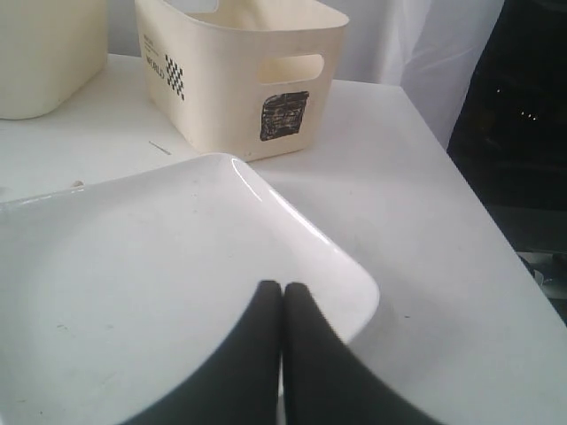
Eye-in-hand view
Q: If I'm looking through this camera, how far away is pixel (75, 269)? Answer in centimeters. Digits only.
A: 33
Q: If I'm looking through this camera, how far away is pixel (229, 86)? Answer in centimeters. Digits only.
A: 40
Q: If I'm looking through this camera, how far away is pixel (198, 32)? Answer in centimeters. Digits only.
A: 37
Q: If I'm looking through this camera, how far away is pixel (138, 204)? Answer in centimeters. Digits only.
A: 40
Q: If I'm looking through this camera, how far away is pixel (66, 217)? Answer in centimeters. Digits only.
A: 37
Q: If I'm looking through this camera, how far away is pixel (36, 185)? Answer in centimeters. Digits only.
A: 42
